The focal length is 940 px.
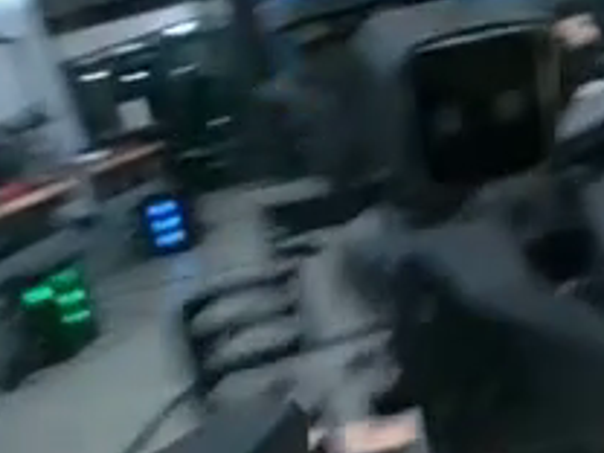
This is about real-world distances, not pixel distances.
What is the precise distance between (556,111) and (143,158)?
5.91 m

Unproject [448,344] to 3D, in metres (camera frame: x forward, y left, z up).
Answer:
(0.222, -0.036, -0.028)

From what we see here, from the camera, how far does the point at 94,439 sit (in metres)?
3.64

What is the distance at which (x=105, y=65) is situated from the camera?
235.32 inches

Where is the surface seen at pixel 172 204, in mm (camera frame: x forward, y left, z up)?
(6048, 762, 131)

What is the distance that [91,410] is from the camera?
4.04 m

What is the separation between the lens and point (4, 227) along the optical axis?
5.16m

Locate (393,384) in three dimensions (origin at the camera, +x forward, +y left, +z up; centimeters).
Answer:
(24.4, -2.4, -4.1)

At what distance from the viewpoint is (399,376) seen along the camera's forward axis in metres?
0.24

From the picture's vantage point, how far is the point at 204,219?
610.1cm

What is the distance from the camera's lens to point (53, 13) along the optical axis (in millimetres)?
5905

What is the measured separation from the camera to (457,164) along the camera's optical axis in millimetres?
260

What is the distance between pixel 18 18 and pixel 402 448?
18.516ft

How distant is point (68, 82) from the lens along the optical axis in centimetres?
595.9
